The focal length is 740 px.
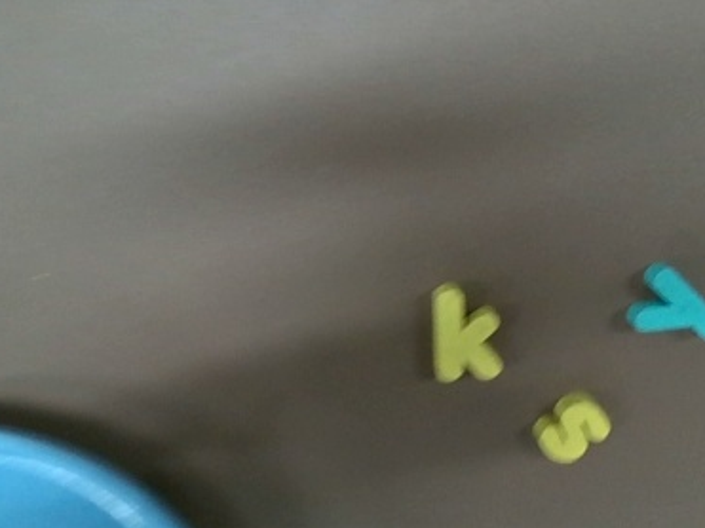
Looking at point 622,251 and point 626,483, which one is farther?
point 626,483

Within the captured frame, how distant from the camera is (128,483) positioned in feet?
0.80

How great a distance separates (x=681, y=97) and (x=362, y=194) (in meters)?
0.11

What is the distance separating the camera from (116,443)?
0.26m

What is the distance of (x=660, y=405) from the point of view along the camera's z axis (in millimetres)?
267

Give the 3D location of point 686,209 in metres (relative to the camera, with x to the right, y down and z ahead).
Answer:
(0.113, -0.018, 0.246)

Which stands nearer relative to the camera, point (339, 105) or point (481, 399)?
point (339, 105)

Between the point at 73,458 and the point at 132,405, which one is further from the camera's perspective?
the point at 132,405

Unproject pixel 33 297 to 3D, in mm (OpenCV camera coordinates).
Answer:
(-106, 11, 247)

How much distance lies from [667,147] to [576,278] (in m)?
0.05

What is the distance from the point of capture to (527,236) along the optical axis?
24.7cm

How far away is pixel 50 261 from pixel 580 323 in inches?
7.13

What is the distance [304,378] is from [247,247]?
51 mm

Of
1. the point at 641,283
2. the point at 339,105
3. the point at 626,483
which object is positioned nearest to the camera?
the point at 339,105

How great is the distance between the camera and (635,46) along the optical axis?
9.08 inches

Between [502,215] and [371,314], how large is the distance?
0.182 feet

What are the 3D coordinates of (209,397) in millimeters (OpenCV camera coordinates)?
(-50, 47, 259)

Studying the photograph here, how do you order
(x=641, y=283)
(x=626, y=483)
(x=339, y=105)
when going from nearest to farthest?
(x=339, y=105) → (x=641, y=283) → (x=626, y=483)

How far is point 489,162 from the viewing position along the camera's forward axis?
0.24 meters

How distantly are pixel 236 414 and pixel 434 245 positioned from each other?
92mm

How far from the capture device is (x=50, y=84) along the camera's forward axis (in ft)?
0.75

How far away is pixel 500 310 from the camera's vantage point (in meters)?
0.25

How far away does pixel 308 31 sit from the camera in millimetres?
227
